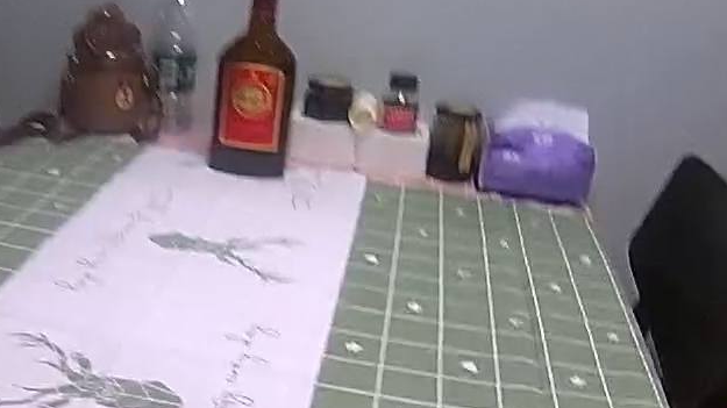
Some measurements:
Query: With x increasing rightward in the image, would sorting the list [the purple tissue pack, the bottle seen at (255, 88)] by ascending x leave it unchanged?
Result: No.
Query: To approach the purple tissue pack, should a gripper at the image's centre head left or right in the picture?
Result: Right.
